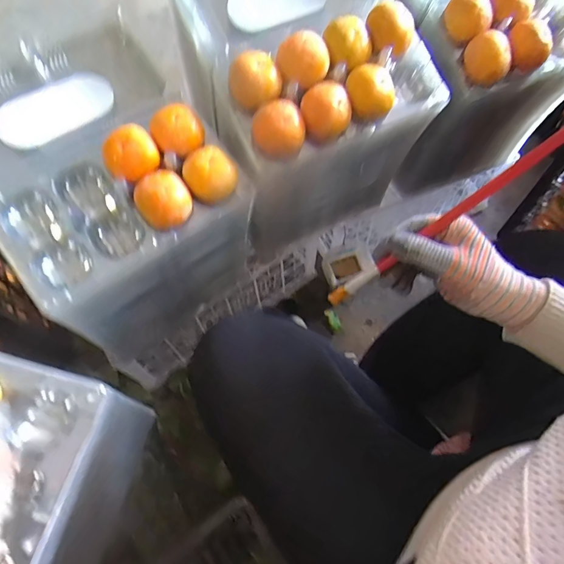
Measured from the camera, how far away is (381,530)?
0.415 m

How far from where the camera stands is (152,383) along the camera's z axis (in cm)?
76.2

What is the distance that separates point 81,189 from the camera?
1.424 ft

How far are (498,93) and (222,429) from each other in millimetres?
579

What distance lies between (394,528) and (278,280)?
49.2cm

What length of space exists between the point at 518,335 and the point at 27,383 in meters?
0.463

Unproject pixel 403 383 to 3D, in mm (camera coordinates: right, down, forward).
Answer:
(206, 172, 647)

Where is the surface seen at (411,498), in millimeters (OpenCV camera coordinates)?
(142, 238, 420)

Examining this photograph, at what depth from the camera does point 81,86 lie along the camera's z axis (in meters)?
0.467

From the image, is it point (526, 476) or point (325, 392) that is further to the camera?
point (325, 392)

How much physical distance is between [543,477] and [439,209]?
74.5 centimetres

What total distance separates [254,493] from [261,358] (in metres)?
0.149

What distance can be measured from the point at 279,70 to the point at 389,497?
498 mm

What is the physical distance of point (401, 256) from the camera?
342mm

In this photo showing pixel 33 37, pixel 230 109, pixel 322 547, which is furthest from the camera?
pixel 33 37

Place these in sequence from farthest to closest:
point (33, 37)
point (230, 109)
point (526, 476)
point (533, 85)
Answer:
point (33, 37), point (533, 85), point (230, 109), point (526, 476)

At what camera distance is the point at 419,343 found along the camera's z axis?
0.638 m

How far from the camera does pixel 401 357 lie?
25.43 inches

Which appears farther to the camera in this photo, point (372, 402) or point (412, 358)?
point (412, 358)

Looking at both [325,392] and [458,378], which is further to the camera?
[458,378]

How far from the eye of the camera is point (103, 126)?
18.79 inches

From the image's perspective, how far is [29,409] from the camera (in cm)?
35.1

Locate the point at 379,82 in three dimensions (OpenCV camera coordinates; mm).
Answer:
(114, -234, 447)
